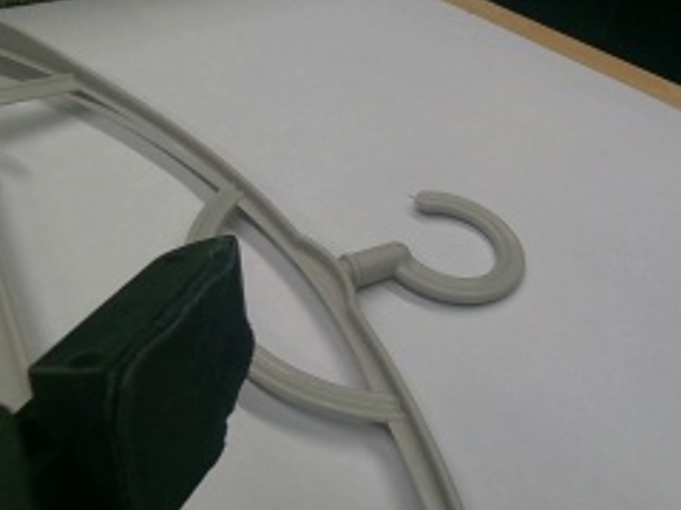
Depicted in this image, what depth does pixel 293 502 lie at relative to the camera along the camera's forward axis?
0.171m

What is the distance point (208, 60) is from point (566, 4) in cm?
155.6

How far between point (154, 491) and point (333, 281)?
6.37 inches

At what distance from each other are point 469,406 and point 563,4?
170.9cm

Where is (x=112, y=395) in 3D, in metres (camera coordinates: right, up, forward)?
(-0.022, -0.014, 0.066)

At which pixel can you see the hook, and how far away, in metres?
(506, 250), 0.255 metres

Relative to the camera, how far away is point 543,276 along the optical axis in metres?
0.248

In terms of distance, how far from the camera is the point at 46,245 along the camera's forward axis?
0.768ft

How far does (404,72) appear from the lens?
1.226ft

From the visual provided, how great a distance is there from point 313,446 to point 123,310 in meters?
0.118

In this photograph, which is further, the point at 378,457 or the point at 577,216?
the point at 577,216

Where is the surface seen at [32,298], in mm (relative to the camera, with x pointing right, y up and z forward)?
(-96, -14, 215)

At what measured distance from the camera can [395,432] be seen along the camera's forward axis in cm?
18.7

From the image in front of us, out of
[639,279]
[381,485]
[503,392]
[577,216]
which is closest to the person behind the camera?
[381,485]

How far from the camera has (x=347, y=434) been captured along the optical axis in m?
0.188

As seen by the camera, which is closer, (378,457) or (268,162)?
(378,457)

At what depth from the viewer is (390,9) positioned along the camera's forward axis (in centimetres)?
44.9

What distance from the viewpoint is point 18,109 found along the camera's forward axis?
29.4 cm
